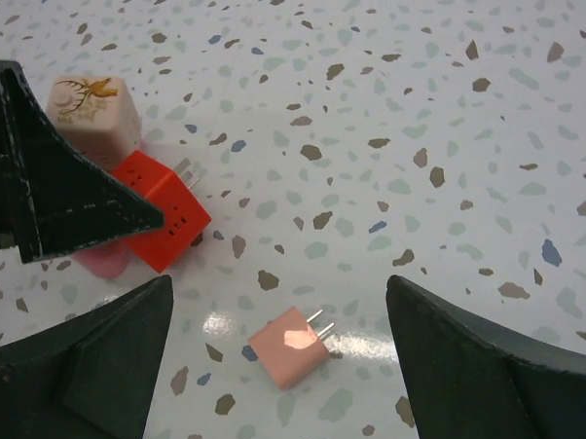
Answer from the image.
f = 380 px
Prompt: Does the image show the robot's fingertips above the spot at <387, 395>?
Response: yes

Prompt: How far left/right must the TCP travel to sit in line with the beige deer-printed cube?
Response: left 5.7 inches

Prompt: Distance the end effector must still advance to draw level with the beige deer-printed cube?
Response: 7.0 inches

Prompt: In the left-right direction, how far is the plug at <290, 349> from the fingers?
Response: right 0.3 inches

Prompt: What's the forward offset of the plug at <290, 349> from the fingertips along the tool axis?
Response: 1.1 inches

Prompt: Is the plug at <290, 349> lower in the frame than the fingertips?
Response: yes

